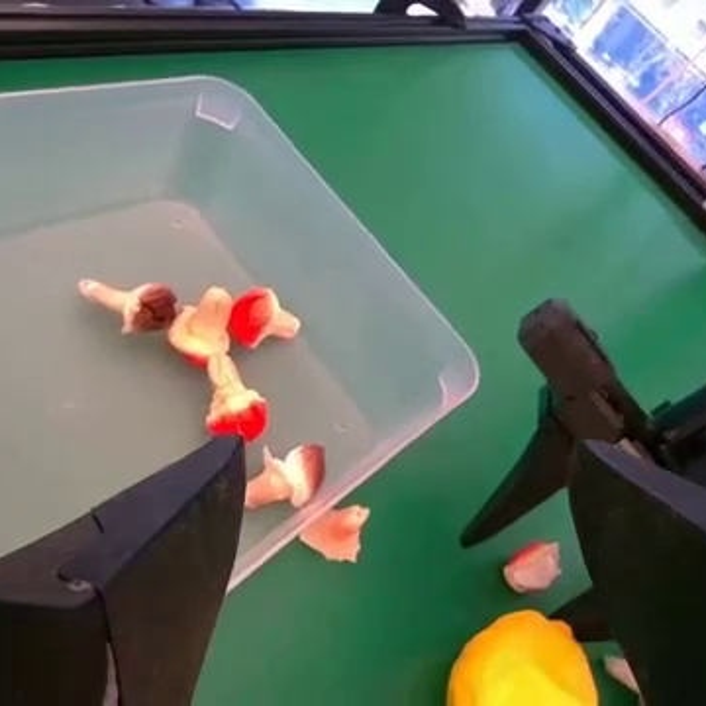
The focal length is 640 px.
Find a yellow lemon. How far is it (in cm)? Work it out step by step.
Position in the image: (518, 667)
Edge pixels: (457, 657), (585, 657)
Span in pixels = 585 - 457 = 128 px
Physical span: about 4.8 cm
Depth = focal length * physical span / span in pixels = 640 * 4.8 / 128 = 24.0 cm
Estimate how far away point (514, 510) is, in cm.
26.3
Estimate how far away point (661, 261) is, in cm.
57.5
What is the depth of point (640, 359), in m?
0.462
